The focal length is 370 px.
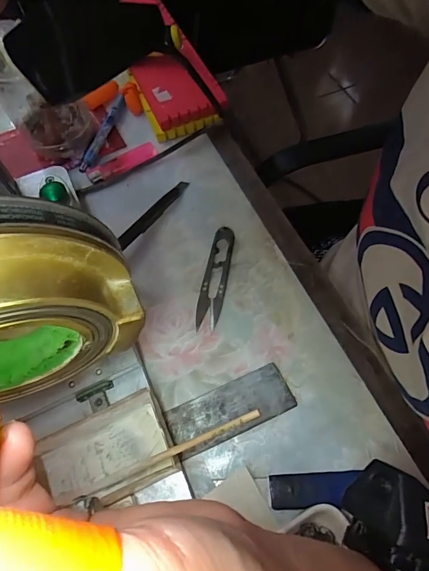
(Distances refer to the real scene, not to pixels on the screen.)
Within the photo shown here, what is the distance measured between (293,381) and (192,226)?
0.575 feet

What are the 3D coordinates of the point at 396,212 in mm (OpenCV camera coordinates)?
(117, -47, 236)

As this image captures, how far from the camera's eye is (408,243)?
23.7 centimetres

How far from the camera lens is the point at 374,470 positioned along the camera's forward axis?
180 mm

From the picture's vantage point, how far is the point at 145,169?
401 millimetres

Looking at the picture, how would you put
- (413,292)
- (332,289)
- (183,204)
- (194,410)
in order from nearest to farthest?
(413,292) < (194,410) < (332,289) < (183,204)

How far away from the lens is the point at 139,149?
0.403 m

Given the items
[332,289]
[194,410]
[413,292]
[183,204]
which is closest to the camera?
[413,292]

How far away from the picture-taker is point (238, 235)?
0.360 meters

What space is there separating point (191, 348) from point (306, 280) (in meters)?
0.122

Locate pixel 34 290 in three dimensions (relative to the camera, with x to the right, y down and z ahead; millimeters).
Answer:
(-66, 2, 134)

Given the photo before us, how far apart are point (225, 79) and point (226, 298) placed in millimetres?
943

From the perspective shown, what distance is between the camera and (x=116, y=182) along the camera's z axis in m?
0.396

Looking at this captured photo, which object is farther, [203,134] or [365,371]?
[203,134]

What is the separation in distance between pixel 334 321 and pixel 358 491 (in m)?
0.160

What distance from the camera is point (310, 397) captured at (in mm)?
292

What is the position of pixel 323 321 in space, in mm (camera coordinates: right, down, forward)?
(94, 31, 318)

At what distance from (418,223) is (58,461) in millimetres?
284

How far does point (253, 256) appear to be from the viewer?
13.80 inches

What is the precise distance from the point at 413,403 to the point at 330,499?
0.089 meters

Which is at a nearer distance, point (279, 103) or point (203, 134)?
point (203, 134)

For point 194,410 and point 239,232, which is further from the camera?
point 239,232

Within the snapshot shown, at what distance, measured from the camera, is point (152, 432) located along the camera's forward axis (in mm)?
264
